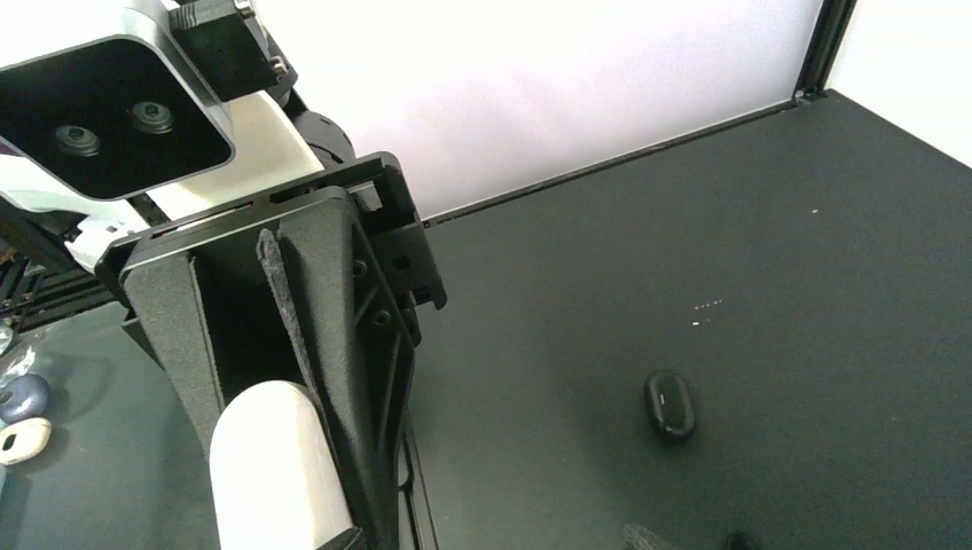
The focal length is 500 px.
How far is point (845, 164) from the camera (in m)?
0.628
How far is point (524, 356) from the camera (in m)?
0.520
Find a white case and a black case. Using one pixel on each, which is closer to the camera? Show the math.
White case: at (275, 464), depth ≈ 10.9 cm
Black case: at (669, 403), depth ≈ 43.9 cm
Compare the depths: 10.9 < 43.9
Closer to the camera: white case
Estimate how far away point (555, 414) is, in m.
0.473
